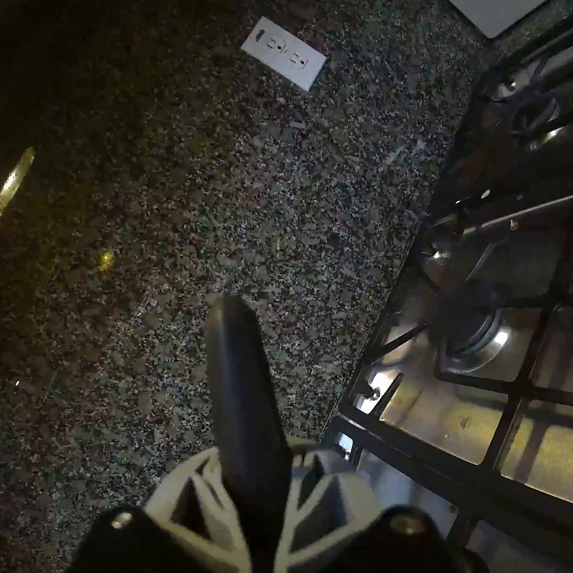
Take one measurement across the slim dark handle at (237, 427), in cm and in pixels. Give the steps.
Actual span ≈ 1.7 cm
Endpoints: (214, 432), (280, 420)
Apparent span = √((280 − 214)² + (432 − 420)²) = 67 px
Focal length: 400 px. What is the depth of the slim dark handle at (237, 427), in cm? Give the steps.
Depth = focal length × actual span ÷ apparent span = 400 × 1.7 ÷ 67 = 10.1 cm
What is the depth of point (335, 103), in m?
0.559
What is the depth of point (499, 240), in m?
0.379
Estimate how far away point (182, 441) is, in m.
0.509
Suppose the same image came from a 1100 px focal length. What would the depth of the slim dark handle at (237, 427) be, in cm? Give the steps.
Depth = focal length × actual span ÷ apparent span = 1100 × 1.7 ÷ 67 = 27.9 cm
